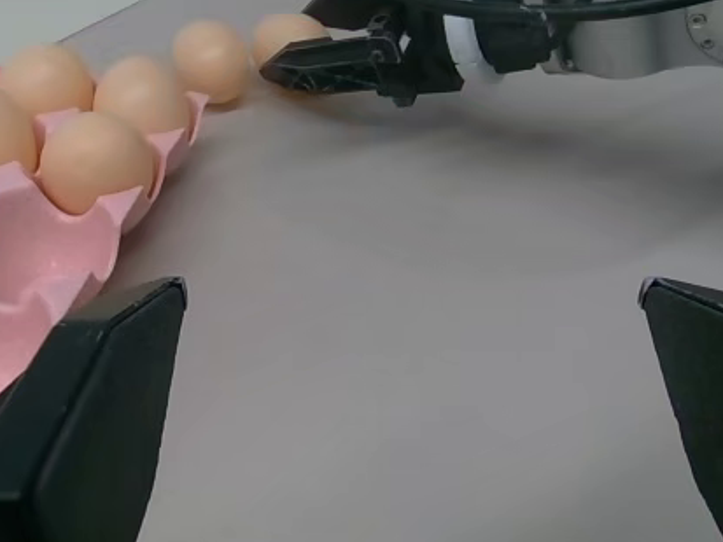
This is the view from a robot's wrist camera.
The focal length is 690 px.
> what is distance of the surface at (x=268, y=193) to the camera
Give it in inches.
11.7 inches.
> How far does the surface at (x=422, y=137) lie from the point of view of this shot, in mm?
340 millimetres.
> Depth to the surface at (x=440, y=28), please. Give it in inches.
11.4 inches.
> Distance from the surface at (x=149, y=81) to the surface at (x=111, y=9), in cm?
18.3 centimetres.
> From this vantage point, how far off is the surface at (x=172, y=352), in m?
0.094 metres.
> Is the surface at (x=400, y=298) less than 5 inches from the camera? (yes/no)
No.
